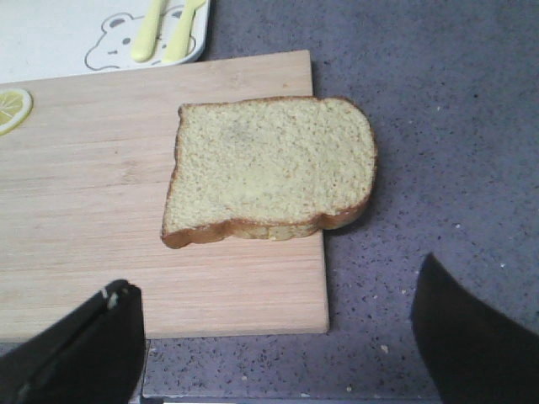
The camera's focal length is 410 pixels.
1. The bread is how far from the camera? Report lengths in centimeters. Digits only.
27.9
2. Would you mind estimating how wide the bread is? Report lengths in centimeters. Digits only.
13.8
